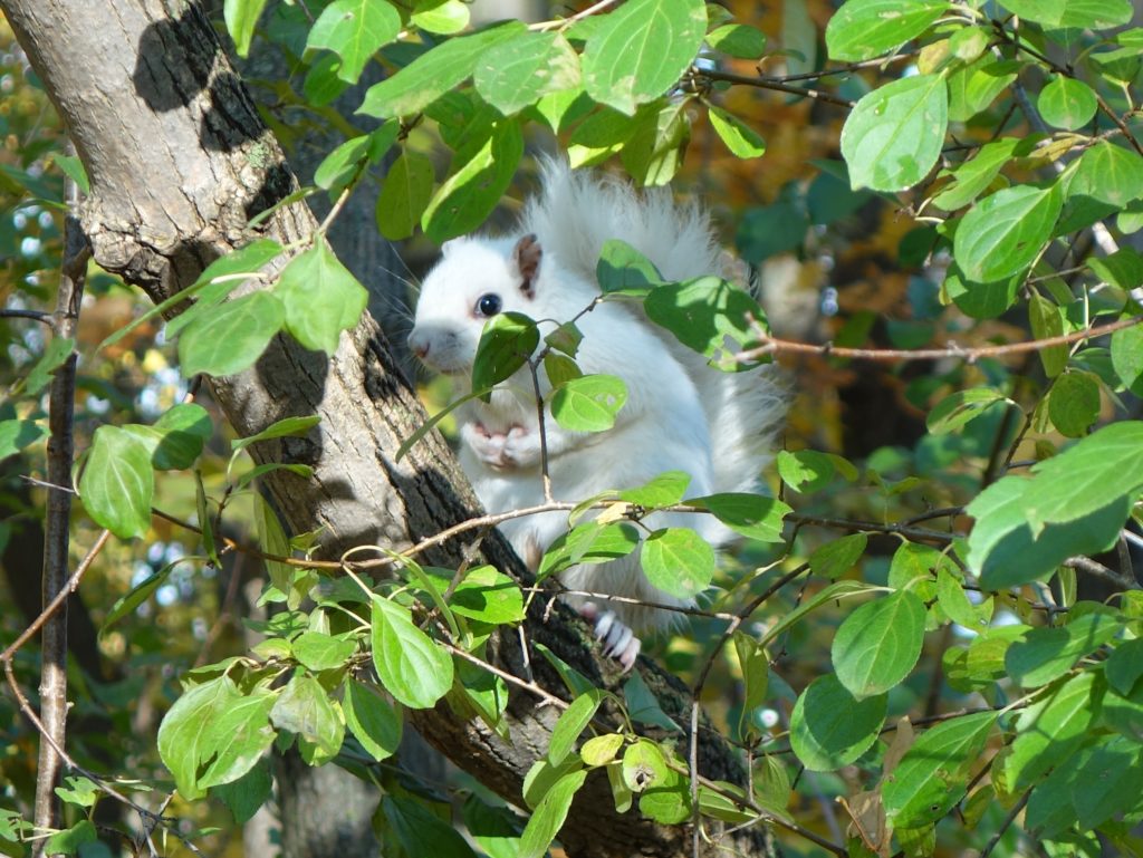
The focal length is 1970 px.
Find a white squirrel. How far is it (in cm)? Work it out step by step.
Position in the image: (611, 343)
Edge pixels: (545, 164), (662, 624)
Size in pixels = √((662 − 545)² + (624 − 164)²) = 475 px
Actual size ≈ 19.0 cm
Depth = focal length × actual size ÷ size in pixels = 1970 × 19.0 ÷ 475 = 78.8 cm
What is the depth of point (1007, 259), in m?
0.483
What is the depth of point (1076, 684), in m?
0.463
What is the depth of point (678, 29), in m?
0.442
